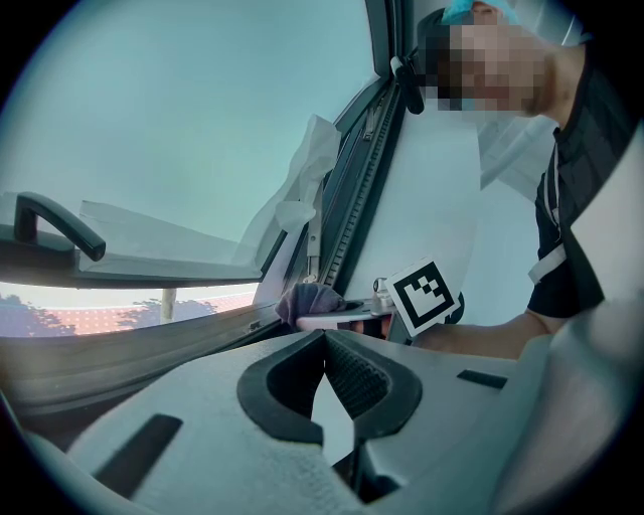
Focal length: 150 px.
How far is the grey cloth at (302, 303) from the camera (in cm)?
21.0
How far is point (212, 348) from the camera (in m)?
0.10
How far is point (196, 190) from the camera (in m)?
0.17
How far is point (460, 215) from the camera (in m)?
0.28
